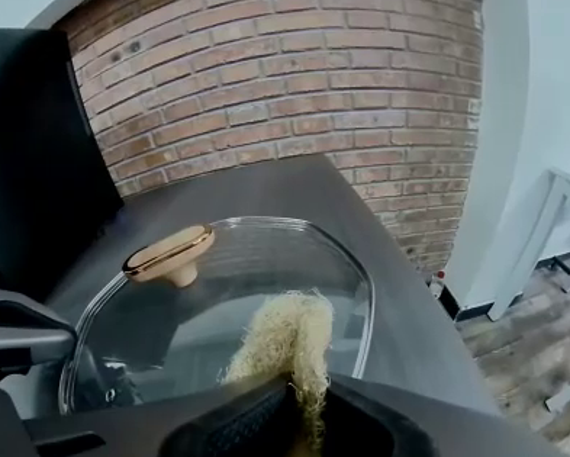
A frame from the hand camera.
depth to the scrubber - 11.4 centimeters
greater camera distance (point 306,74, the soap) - No soap in this image
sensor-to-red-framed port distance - Not in view
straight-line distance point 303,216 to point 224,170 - 46.0 centimeters
